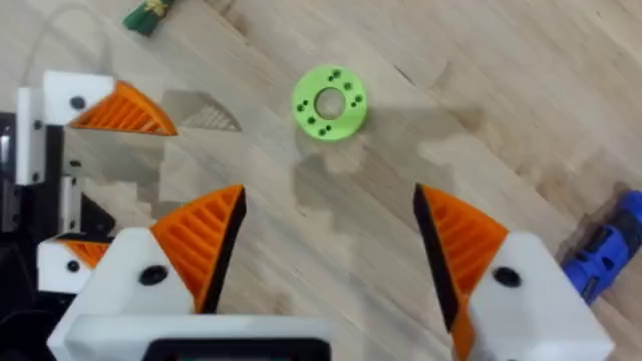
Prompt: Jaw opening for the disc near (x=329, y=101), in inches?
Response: 3.4 inches

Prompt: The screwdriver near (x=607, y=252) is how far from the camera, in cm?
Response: 42.3 centimeters

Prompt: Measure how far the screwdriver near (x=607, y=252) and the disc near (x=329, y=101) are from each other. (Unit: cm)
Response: 36.7 centimeters

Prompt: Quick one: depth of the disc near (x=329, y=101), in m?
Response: 0.445 meters

